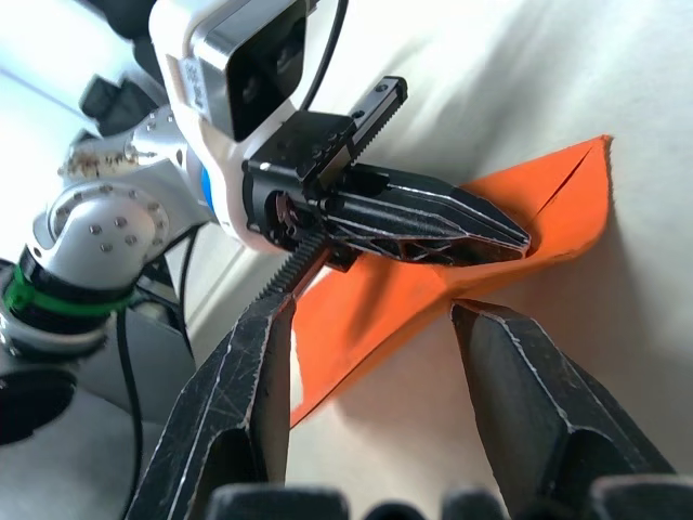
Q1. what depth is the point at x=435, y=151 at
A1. about 8.3 inches

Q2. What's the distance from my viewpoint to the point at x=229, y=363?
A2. about 2.7 inches

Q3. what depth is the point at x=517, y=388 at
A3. about 2.8 inches

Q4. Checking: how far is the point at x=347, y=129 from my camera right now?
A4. about 6.2 inches

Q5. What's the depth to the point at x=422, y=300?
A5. about 4.3 inches

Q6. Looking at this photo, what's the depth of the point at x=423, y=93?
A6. about 9.5 inches

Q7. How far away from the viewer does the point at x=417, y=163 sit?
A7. about 8.6 inches

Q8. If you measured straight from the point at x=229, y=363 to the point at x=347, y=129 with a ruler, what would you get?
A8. about 4.4 inches

